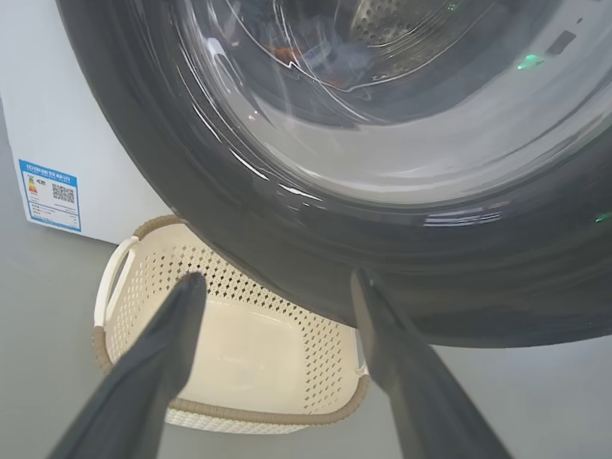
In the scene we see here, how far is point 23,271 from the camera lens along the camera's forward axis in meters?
0.44

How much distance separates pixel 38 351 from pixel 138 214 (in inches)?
7.24

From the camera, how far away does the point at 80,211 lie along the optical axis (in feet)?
1.45

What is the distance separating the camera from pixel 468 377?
61.2cm

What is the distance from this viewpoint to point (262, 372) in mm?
480

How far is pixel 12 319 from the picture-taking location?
1.305ft

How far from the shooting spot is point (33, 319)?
0.41 m

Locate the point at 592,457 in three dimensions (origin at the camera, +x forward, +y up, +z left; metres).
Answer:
(0.589, -0.359, -0.450)

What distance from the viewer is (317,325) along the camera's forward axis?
50.7 centimetres

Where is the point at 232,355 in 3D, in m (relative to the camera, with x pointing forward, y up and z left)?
(0.484, -0.165, 0.096)

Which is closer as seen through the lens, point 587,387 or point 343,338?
point 343,338

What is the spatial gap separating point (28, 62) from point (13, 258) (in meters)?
0.26

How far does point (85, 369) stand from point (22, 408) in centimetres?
6.4

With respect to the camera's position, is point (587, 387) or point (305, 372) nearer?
point (305, 372)

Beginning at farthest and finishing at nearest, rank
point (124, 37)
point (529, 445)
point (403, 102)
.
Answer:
point (529, 445), point (403, 102), point (124, 37)

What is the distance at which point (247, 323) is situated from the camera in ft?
1.71

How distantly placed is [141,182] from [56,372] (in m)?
0.23

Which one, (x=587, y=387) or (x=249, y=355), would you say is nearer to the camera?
(x=249, y=355)

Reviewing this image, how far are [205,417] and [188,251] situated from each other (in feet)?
0.68

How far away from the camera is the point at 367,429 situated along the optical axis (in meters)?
0.48

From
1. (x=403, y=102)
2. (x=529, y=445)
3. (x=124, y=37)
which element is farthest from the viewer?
(x=529, y=445)

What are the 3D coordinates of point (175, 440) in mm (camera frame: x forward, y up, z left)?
(388, -224, 138)

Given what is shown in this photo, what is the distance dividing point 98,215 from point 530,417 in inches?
27.76
